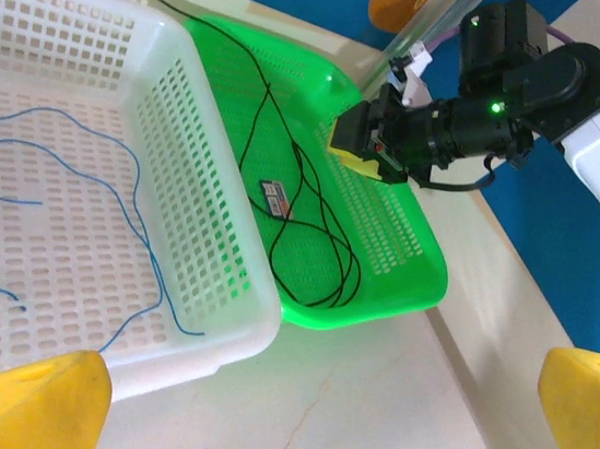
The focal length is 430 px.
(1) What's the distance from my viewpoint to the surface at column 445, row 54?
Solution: 24.6 inches
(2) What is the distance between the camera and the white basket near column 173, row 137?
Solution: 16.1 inches
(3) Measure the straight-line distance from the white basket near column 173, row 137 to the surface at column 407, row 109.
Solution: 8.9 inches
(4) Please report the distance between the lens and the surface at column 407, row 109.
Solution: 16.2 inches
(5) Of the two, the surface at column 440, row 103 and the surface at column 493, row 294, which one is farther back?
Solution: the surface at column 493, row 294
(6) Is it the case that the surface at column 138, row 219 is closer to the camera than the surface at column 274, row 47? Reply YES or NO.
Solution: YES
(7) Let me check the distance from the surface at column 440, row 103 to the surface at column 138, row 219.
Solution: 11.7 inches
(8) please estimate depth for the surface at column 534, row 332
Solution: 21.4 inches
